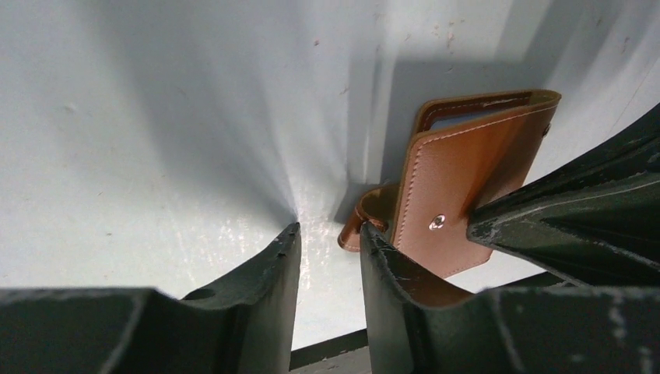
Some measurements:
> What distance along the pointing axis separates the jaws from the brown leather card holder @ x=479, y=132?
0.8 inches
> In this wrist-cam shot, is the brown leather card holder on the left or the right side of the fingers?
A) left
B) right
B) right
